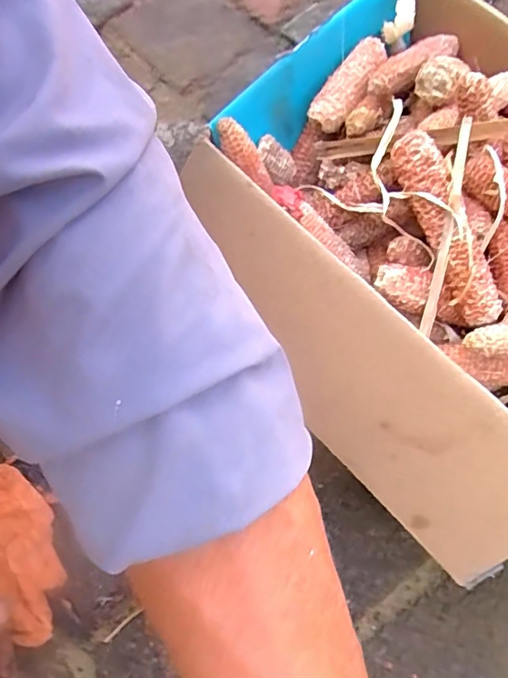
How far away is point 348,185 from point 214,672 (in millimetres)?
337

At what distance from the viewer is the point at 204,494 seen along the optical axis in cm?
13.3

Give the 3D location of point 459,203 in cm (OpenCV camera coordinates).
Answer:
(13.4, -8.8, 34.2)

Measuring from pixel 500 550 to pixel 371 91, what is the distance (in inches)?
13.05

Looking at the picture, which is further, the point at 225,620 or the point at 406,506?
the point at 406,506

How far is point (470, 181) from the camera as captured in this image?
0.363 metres

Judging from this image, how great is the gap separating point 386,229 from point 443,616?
0.308m

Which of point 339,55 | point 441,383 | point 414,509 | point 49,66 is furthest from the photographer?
point 339,55

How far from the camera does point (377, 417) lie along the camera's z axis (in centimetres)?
35.1

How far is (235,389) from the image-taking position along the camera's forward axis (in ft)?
0.463

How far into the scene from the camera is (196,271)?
0.144 meters

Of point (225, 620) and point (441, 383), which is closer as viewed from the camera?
point (225, 620)

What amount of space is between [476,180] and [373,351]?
14.2 cm

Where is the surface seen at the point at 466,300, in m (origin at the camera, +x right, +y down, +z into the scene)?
(0.145, -0.026, 0.356)

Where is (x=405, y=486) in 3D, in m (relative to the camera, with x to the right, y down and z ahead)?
(0.103, 0.100, 0.353)

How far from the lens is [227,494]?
0.442 ft

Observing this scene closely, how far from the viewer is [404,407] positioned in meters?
0.338

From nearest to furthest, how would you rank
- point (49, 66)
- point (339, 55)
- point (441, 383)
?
point (49, 66)
point (441, 383)
point (339, 55)

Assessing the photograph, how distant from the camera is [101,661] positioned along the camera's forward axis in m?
0.409

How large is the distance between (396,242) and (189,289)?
0.925 ft

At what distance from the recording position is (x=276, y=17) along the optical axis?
1.960 ft

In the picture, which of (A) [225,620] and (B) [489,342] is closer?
(A) [225,620]

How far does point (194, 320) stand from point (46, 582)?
0.372 meters
